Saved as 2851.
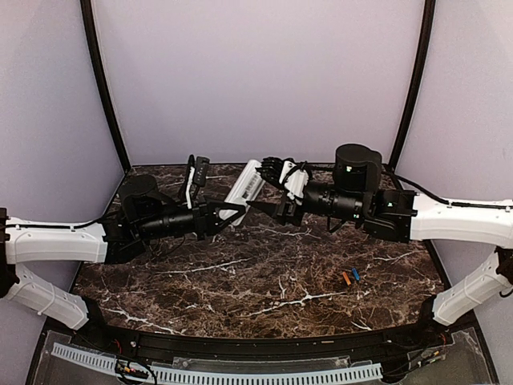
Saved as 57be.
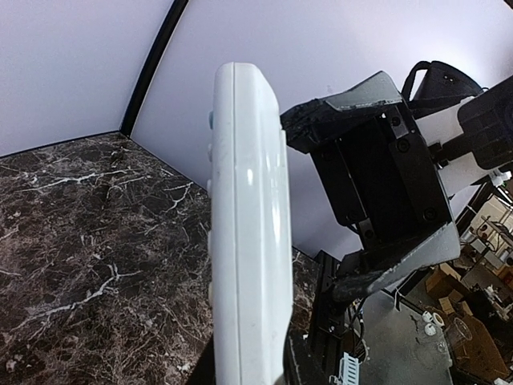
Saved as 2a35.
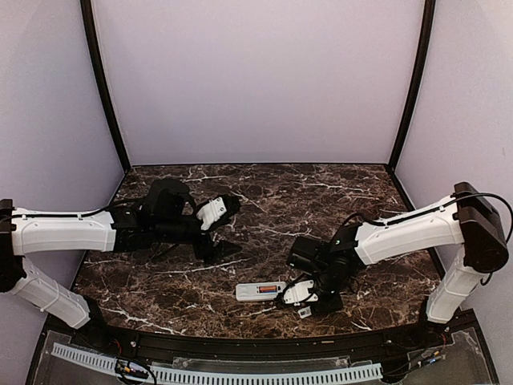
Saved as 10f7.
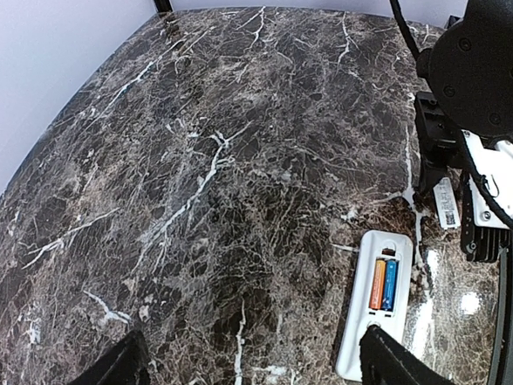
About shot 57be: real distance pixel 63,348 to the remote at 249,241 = 13.1 inches
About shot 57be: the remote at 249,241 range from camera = 2.5 inches
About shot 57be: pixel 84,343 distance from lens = 10.3 inches
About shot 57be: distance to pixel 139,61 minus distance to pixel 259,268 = 25.6 inches
